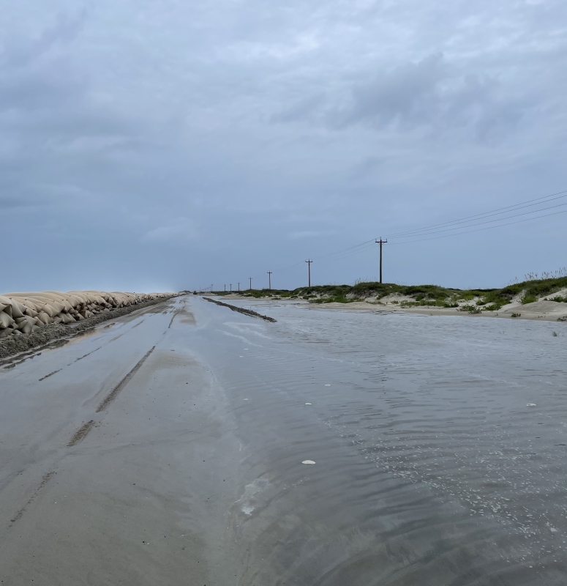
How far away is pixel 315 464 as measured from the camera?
3406mm

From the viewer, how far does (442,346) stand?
9773 millimetres

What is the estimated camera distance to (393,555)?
7.30 ft

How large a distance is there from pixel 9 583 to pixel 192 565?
0.84 m

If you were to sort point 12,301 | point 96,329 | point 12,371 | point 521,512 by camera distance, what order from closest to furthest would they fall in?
point 521,512, point 12,371, point 12,301, point 96,329

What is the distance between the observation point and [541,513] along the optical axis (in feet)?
8.46

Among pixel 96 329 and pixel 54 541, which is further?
pixel 96 329

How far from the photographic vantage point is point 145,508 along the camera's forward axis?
273 centimetres

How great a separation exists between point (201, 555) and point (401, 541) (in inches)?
41.8

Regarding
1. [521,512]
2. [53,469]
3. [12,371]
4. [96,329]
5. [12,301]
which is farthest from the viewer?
[96,329]

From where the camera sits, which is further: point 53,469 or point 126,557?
point 53,469

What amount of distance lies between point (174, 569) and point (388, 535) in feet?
3.76

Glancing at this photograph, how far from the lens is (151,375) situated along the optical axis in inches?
276

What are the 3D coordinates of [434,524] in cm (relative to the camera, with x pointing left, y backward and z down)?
(-87, -249, 132)

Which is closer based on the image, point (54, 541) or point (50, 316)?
point (54, 541)

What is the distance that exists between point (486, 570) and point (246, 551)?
1.19m

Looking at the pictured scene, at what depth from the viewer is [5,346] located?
33.2ft

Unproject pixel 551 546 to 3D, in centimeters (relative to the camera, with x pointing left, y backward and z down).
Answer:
(-139, -226, 131)

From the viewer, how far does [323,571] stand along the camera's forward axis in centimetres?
212

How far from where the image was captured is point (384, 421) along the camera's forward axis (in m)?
4.41

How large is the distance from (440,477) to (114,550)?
7.06 ft

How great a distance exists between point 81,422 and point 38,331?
10.4 metres

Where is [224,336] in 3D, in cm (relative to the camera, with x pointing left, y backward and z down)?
(173, -1290, 129)
